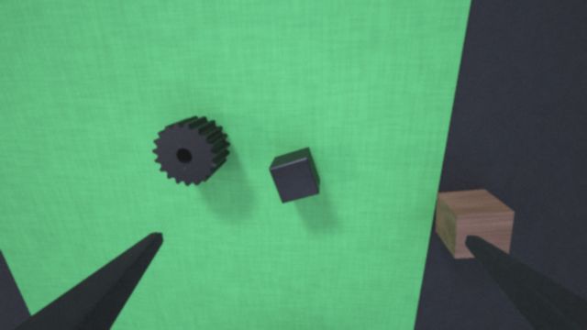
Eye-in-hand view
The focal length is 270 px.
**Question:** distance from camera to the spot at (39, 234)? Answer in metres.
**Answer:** 0.207 m.

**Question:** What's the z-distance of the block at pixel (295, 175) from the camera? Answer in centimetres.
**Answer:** 14.5 cm.

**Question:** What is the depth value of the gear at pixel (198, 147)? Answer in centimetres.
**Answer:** 14.3 cm.

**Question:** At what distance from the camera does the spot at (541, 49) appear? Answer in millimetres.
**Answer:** 134 mm.

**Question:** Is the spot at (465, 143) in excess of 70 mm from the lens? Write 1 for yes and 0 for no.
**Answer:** 1

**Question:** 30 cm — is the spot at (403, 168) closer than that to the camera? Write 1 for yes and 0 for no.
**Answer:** 1

